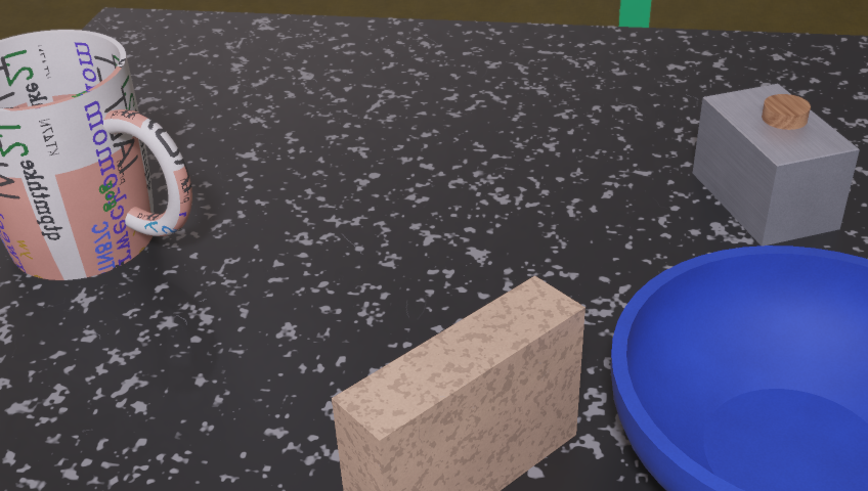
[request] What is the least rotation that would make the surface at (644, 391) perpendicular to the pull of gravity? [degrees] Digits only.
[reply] 49
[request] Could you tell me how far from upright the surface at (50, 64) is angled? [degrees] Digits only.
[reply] 0
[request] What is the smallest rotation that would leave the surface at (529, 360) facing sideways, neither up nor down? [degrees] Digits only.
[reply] 0
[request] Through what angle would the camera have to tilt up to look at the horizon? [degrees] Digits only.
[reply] 36
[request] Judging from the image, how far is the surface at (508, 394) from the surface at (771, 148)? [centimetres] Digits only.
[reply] 19
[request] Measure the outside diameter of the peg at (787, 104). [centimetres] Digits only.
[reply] 2
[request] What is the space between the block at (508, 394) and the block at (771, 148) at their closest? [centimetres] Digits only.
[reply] 15
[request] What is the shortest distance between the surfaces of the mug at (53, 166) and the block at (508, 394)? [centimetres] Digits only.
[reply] 15
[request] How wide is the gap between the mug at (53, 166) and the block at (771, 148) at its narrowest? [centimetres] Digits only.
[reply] 24
